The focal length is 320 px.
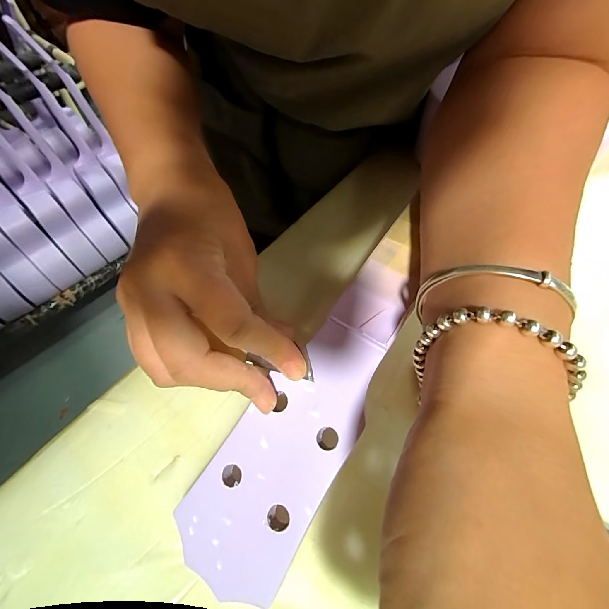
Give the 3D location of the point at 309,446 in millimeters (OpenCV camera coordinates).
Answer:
(3, 68, 154)

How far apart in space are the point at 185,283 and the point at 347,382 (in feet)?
0.286

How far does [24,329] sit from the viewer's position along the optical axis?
0.970 meters

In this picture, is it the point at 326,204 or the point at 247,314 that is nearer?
the point at 247,314

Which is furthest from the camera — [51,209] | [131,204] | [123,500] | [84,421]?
[131,204]

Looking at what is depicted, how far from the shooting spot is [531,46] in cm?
15.7

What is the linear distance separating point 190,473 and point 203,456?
0.034 feet

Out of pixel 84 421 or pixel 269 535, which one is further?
pixel 84 421

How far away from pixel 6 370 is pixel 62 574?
1.281 m

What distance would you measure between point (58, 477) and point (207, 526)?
94mm

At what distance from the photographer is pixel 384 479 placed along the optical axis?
17.1cm

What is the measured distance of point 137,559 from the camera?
159 millimetres

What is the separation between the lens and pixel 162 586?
0.500ft

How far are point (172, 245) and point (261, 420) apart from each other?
0.094 metres

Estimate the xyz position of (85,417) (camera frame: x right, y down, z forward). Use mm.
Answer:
(-134, 70, 202)

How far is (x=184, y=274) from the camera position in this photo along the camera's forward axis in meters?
0.131

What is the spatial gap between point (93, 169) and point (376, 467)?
1.132 m

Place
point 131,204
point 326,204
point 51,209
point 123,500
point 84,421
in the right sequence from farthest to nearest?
point 131,204, point 51,209, point 326,204, point 84,421, point 123,500

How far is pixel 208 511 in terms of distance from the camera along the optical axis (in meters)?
0.155

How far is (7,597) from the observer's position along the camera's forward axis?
154 mm

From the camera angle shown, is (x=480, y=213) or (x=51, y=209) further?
(x=51, y=209)

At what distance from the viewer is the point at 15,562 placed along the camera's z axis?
0.528ft

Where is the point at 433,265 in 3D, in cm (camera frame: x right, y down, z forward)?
(5.6, -1.7, 13.8)
